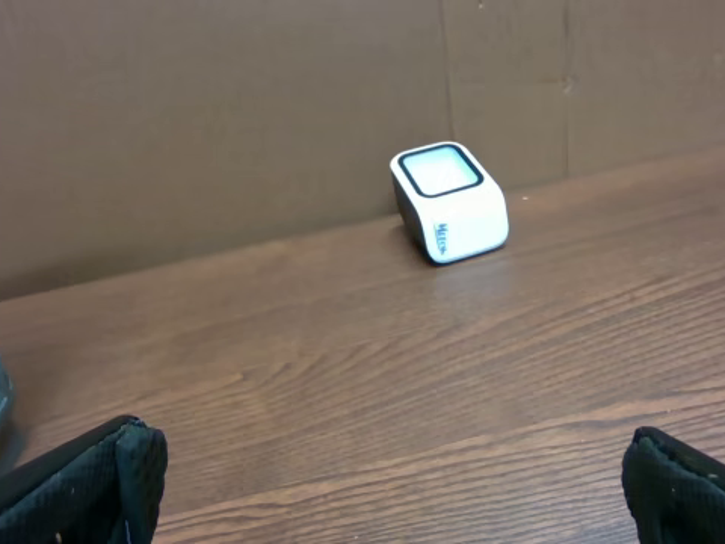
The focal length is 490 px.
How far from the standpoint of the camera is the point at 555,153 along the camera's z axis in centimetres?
61.7

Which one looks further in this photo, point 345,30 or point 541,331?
point 345,30

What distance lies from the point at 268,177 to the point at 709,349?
0.49m

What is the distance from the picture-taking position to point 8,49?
1.753 ft

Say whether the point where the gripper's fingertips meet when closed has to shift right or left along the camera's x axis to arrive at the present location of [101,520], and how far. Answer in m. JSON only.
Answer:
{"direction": "left", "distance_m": 0.048}

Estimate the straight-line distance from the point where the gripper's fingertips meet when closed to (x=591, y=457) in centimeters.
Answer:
23.0

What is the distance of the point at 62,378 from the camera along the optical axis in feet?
1.49

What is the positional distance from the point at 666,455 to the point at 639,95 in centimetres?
64.0

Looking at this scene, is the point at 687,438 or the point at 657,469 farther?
the point at 687,438

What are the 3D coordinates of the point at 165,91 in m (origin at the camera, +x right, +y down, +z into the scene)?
(-0.220, -0.202, 0.561)

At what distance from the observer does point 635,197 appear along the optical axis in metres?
0.54

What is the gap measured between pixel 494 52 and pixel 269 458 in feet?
1.60

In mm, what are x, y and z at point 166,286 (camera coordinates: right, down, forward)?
(-225, 17, 578)

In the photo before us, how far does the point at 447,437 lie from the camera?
0.31 meters

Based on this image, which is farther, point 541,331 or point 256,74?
point 256,74

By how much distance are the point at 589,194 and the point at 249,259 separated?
41.5cm

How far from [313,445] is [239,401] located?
83 millimetres

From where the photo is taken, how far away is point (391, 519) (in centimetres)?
26.7

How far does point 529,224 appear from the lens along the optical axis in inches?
21.12

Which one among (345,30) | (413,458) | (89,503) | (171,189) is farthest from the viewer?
(171,189)

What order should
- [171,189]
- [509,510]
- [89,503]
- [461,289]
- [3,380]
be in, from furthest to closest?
1. [171,189]
2. [461,289]
3. [3,380]
4. [509,510]
5. [89,503]

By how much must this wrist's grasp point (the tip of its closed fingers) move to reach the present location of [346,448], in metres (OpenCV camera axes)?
(-0.014, 0.080, 0.222)

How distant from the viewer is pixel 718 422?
274 mm

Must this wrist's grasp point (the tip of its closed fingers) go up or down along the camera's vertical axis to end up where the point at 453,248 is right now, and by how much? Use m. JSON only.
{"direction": "up", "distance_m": 0.057}

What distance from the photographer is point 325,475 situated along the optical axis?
302 millimetres

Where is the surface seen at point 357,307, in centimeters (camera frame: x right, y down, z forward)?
(-0.4, 3.3, 45.9)

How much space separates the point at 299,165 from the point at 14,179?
1.104ft
